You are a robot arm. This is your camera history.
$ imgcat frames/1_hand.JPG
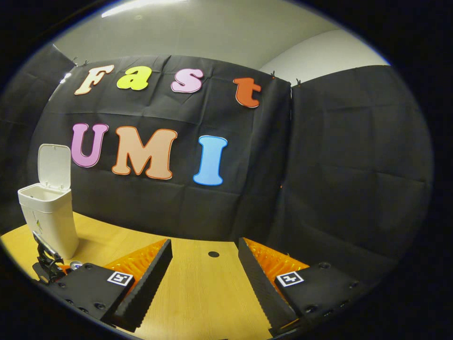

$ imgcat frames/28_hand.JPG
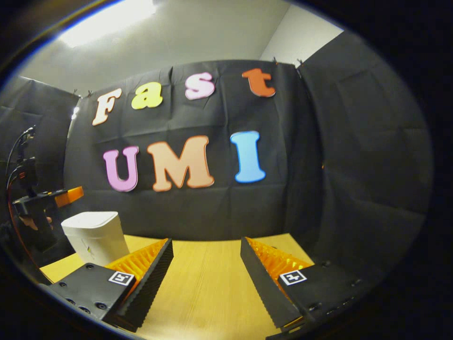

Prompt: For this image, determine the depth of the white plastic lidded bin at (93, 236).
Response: 274 millimeters from the camera.

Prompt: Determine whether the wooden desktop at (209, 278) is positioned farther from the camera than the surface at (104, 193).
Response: Nope

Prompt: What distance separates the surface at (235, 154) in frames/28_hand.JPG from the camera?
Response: Somewhere near 793 millimeters.

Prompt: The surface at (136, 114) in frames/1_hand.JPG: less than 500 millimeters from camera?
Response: Nope

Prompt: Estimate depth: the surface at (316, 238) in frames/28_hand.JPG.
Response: That's 794 millimeters.

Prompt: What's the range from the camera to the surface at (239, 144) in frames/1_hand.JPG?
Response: The camera is 854 millimeters from the surface at (239, 144) in frames/1_hand.JPG.

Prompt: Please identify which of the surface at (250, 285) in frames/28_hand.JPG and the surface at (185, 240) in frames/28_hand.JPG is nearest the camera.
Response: Closer: the surface at (250, 285) in frames/28_hand.JPG

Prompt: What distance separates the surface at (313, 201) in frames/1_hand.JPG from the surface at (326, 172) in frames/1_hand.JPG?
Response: Estimated: 182 millimeters.

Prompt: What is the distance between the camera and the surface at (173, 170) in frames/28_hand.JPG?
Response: Close to 775 millimeters.

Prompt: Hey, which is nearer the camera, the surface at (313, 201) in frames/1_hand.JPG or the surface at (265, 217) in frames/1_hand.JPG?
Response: The surface at (313, 201) in frames/1_hand.JPG is in front.

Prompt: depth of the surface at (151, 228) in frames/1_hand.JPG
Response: Around 701 millimeters.

